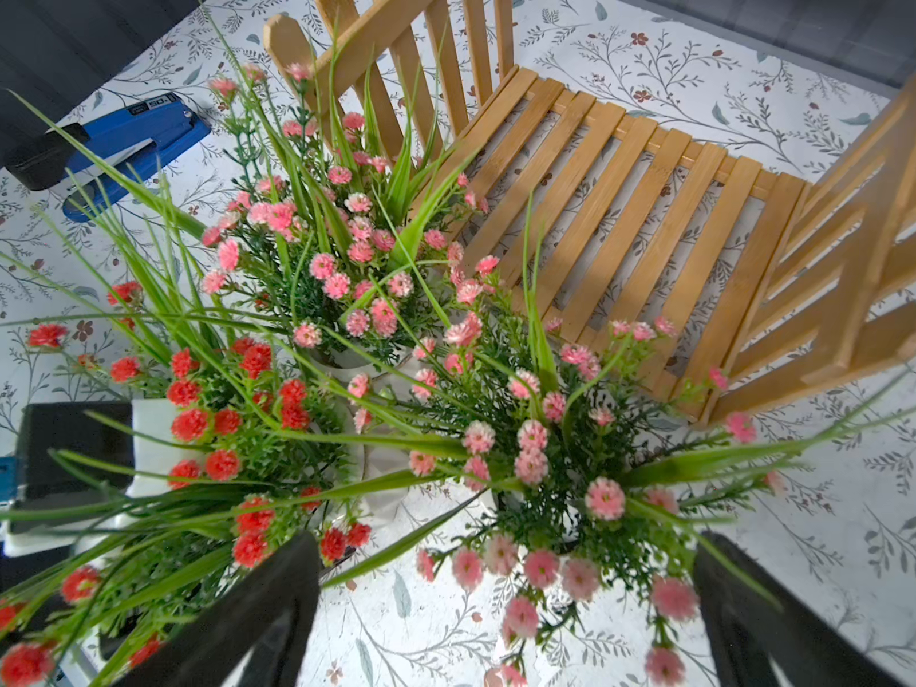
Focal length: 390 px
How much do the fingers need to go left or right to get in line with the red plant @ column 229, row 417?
left 0.114 m
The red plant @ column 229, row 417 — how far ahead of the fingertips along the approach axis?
approx. 0.060 m
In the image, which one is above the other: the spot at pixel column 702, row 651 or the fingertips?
the fingertips
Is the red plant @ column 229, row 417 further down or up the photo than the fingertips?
up
